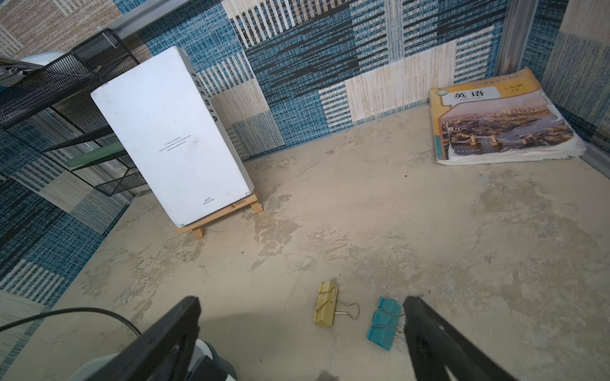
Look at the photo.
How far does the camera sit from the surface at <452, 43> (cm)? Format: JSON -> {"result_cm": 48.8}
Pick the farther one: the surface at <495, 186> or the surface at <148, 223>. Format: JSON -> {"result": "surface at <148, 223>"}
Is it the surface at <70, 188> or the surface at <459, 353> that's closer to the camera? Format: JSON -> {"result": "surface at <459, 353>"}
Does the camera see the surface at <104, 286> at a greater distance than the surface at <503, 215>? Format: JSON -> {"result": true}
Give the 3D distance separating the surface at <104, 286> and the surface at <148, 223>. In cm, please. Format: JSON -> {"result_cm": 17.6}
